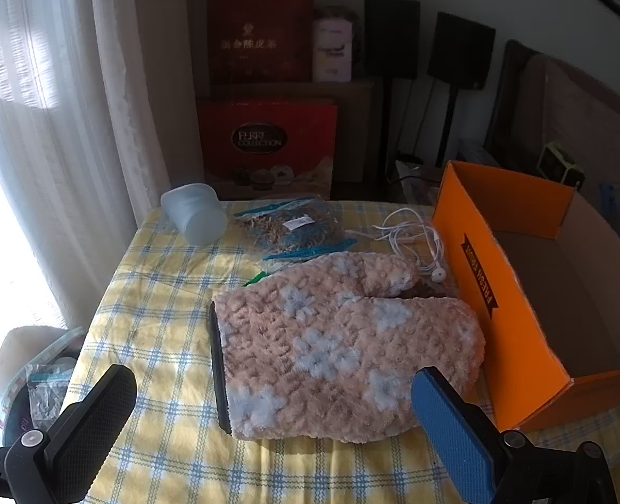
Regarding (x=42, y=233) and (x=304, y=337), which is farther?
(x=42, y=233)

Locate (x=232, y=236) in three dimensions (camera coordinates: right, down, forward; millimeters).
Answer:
(-91, -20, 382)

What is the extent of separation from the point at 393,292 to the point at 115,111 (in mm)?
388

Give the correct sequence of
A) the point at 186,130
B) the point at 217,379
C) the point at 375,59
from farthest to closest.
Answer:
the point at 375,59
the point at 186,130
the point at 217,379

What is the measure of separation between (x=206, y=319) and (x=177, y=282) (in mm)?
64

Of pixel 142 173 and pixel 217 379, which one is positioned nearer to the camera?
pixel 217 379

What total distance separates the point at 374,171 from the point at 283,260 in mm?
805

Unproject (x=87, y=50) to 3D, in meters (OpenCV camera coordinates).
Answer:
(-0.275, -0.271, 0.294)

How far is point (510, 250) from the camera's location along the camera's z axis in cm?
39.6

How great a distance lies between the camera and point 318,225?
0.370 metres

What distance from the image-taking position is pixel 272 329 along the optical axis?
0.245m

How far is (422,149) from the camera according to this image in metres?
1.108

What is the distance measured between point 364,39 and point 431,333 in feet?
2.758

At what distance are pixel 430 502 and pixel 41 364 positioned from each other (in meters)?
0.520

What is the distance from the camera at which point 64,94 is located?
287 millimetres

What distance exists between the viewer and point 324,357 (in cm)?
22.7

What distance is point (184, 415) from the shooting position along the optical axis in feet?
0.713

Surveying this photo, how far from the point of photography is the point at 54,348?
38.5cm

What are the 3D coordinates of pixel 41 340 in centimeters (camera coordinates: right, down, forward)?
(-42.1, 13.4, 37.7)

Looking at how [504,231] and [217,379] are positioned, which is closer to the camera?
[217,379]

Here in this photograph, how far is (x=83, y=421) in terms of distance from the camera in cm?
6.1

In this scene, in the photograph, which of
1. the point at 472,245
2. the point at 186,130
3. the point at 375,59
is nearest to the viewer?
the point at 472,245

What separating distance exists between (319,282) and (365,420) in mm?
121
